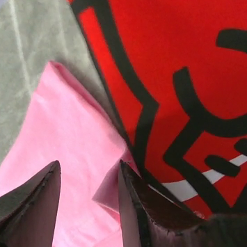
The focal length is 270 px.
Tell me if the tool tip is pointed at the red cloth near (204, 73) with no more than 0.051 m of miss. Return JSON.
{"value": false}
